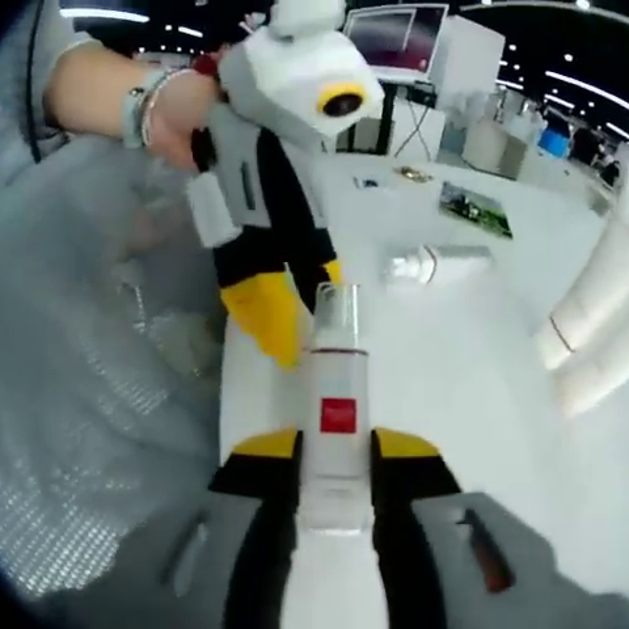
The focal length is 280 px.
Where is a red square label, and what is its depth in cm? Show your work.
Location: (336, 417)
Endpoints: (321, 415), (357, 415)
Apparent size = 357 - 321 = 36 px
Physical size ~ 1.5 cm
Distance from the camera = focal length * physical size / apparent size = 280 * 1.5 / 36 = 11.7 cm
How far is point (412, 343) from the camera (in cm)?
20.2
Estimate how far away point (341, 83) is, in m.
0.095
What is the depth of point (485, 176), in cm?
54.3
